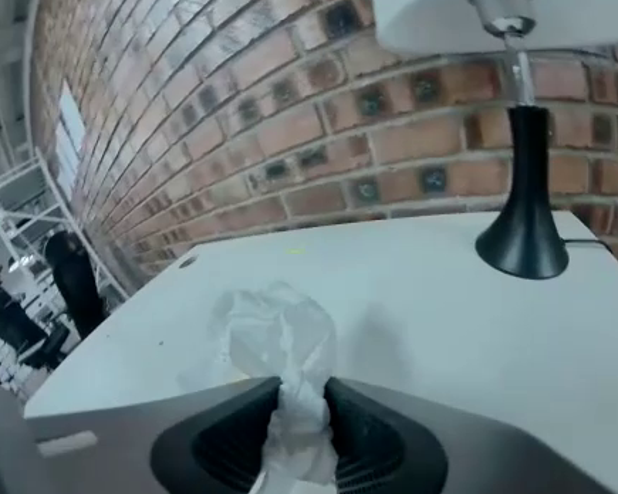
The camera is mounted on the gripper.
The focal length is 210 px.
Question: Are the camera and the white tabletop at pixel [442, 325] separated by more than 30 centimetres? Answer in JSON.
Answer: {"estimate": false}

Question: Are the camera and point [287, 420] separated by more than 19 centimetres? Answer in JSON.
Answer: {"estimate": false}

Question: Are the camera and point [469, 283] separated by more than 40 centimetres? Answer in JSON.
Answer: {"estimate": false}

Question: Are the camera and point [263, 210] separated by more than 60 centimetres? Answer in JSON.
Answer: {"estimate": false}

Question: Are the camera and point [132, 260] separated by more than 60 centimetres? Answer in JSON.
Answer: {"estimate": true}

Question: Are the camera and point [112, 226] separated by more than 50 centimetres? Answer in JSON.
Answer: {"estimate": true}

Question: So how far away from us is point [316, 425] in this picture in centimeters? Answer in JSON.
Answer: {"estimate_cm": 8.9}

